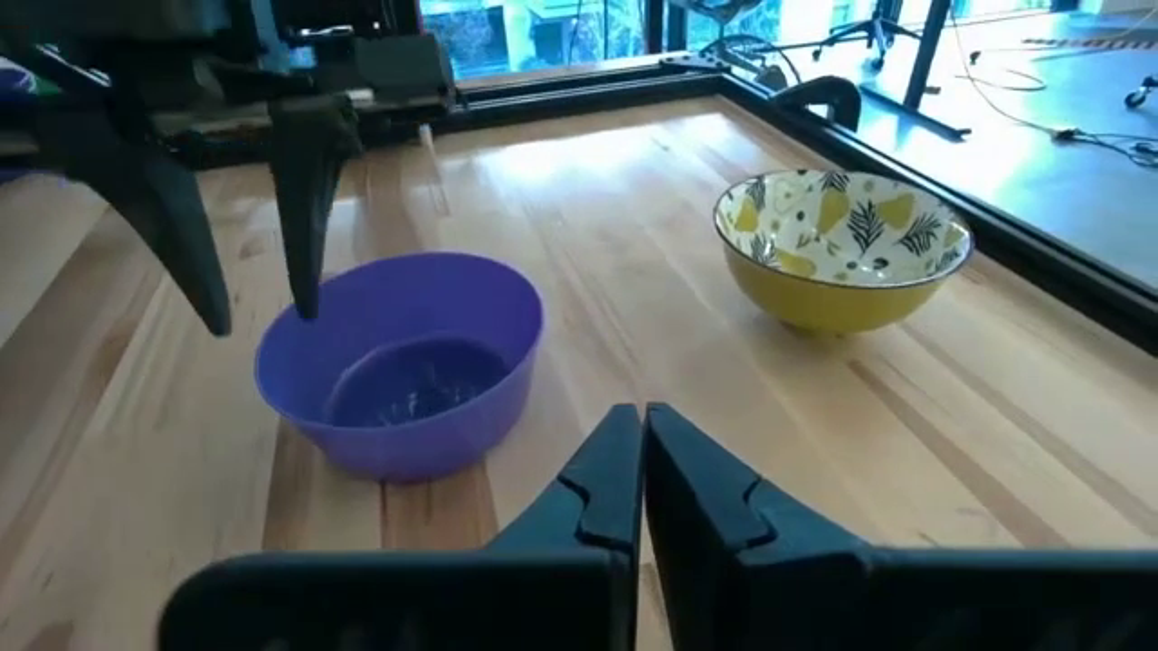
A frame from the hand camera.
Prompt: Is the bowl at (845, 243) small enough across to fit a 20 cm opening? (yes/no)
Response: yes

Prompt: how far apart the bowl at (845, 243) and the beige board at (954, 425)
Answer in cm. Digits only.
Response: 12.3

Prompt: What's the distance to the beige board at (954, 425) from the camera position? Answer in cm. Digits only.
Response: 25.6

